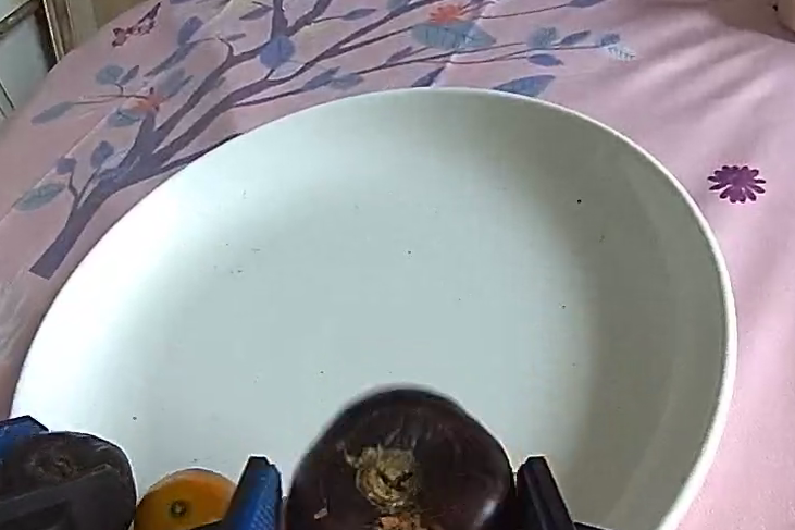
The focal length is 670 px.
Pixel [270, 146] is 0.031 metres above the table.
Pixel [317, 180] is 0.016 metres above the table.
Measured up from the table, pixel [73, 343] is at 0.024 metres.
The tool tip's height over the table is 0.069 metres.
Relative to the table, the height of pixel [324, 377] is 0.000 metres.
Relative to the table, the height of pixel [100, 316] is 0.021 metres.
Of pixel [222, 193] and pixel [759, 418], pixel [222, 193] is higher.
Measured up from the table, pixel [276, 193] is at 0.017 metres.
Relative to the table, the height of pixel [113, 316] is 0.017 metres.
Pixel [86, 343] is 0.020 metres above the table.
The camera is 0.186 metres above the table.
